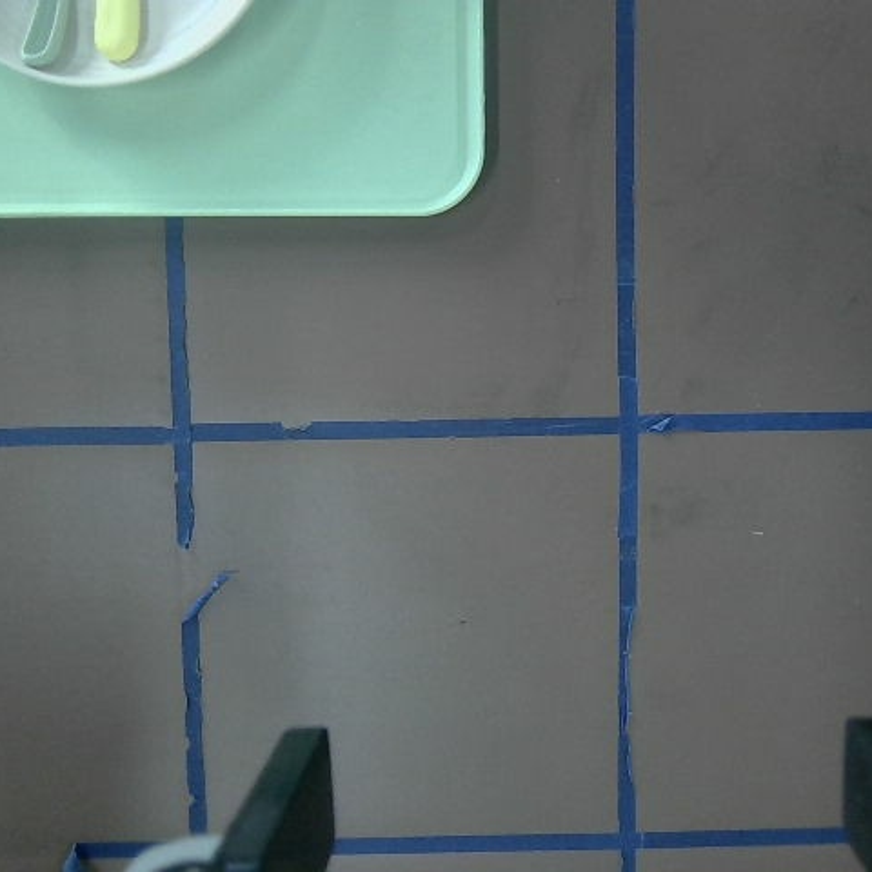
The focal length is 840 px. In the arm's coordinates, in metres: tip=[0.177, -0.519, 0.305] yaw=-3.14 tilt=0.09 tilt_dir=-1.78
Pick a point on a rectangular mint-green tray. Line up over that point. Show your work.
Rectangular mint-green tray: at (331, 108)
Where the gripper would land: (536, 536)
Gap right in the picture ≈ -0.104 m
Gap up in the picture ≈ 0.230 m
Picture right, in the arm's axes = (cos(yaw), sin(yaw)) = (cos(-3.14), sin(-3.14)) = (-1.000, -0.002)
Picture up, in the arm's axes = (-sin(yaw), cos(yaw)) = (0.002, -1.000)
Move = gap right × picture right + gap up × picture up = -0.104 × (-1.000, -0.002) + 0.230 × (0.002, -1.000) = (0.104, -0.230) m
Goal = tip + move = (0.177, -0.519) + (0.104, -0.230) = (0.281, -0.749) m
Distance to move = √(0.104² + (-0.230)²) = 0.252 m
Lined up to begin with (within 0.02 m)? 0.252 ≥ 0.02, so no
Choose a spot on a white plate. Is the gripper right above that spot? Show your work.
White plate: at (178, 40)
Where the gripper would land: (536, 536)
Gap right in the picture ≈ -0.181 m
Gap up in the picture ≈ 0.265 m
Picture right, in the arm's axes = (cos(yaw), sin(yaw)) = (cos(-3.14), sin(-3.14)) = (-1.000, -0.002)
Picture up, in the arm's axes = (-sin(yaw), cos(yaw)) = (0.002, -1.000)
Move = gap right × picture right + gap up × picture up = -0.181 × (-1.000, -0.002) + 0.265 × (0.002, -1.000) = (0.182, -0.265) m
Goal = tip + move = (0.177, -0.519) + (0.182, -0.265) = (0.359, -0.784) m
Distance to move = √(0.182² + (-0.265)²) = 0.321 m
Lined up (within 0.02 m)? 0.321 ≥ 0.02, so no
